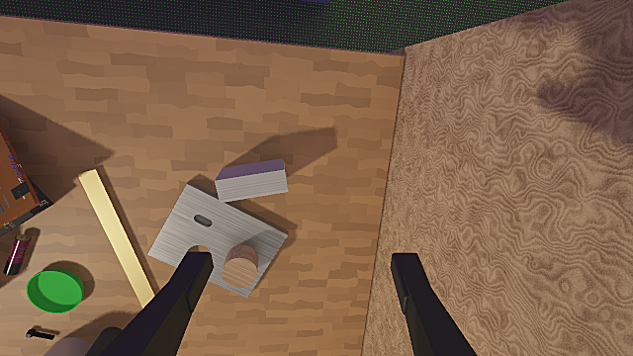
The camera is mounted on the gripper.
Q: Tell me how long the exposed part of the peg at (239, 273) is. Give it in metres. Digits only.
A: 0.031
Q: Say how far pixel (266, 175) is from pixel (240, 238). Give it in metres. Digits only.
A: 0.109
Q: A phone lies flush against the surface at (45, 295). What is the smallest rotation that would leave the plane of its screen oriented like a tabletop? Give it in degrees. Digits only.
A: 1
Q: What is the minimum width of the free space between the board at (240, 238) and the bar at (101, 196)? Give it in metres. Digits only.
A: 0.016
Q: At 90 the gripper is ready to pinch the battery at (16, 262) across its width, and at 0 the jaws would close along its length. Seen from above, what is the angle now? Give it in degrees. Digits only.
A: 61
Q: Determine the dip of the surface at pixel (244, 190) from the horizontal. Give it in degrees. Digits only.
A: 0
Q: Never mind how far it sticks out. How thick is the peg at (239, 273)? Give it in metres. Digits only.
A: 0.042
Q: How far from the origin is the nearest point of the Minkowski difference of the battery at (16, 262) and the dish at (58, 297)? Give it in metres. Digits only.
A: 0.015
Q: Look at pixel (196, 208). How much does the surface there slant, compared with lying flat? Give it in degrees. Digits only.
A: 0
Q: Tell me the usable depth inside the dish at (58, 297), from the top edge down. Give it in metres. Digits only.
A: 0.009
